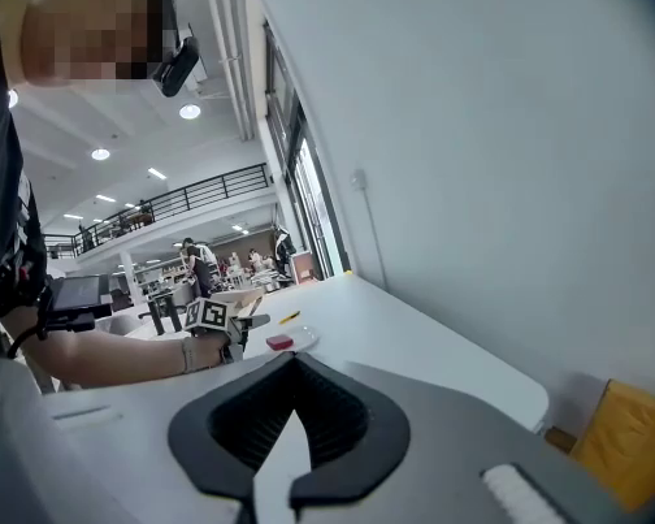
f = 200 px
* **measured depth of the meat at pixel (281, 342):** 52.3cm
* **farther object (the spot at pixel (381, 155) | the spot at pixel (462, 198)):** the spot at pixel (381, 155)
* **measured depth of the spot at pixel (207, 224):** 540.4cm
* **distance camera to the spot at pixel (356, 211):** 105.6cm
